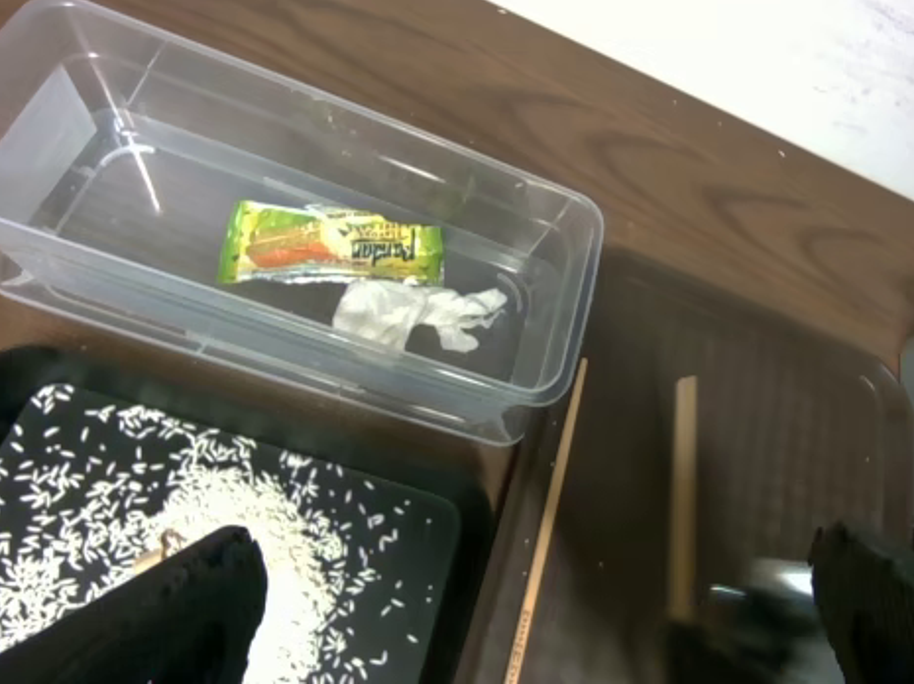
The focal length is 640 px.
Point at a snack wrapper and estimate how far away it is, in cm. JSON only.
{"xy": [321, 242], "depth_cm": 40.9}
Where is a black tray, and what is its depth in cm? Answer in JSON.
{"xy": [20, 370], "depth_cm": 34.4}
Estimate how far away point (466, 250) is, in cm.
44.9
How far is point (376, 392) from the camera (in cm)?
39.2
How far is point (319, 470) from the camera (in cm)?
37.4
